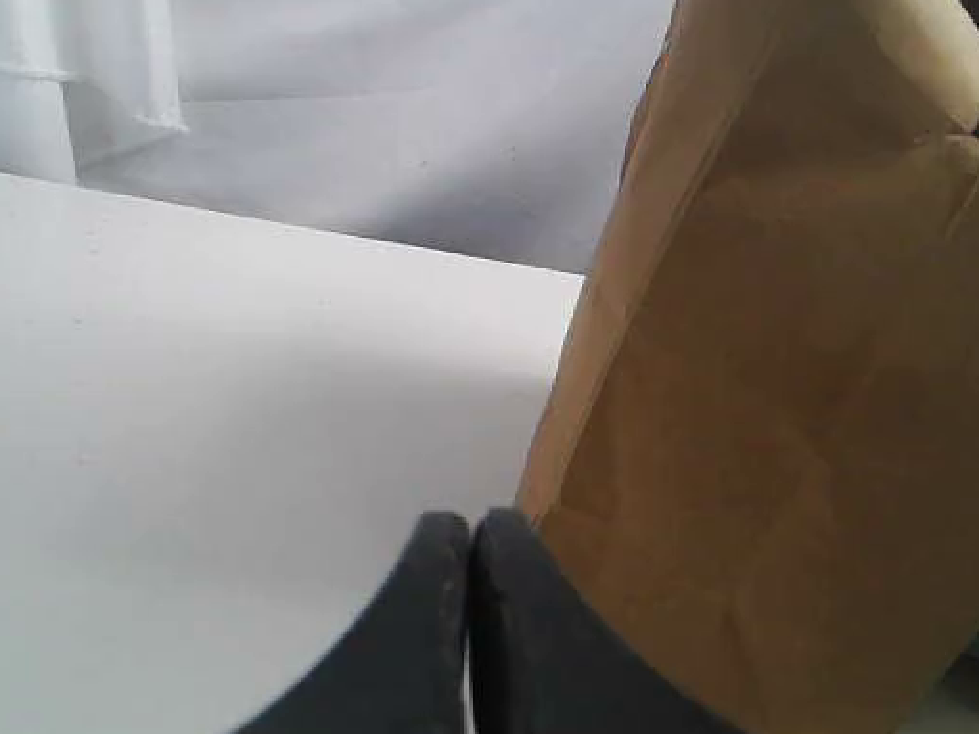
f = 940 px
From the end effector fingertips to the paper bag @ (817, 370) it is 15.7cm.
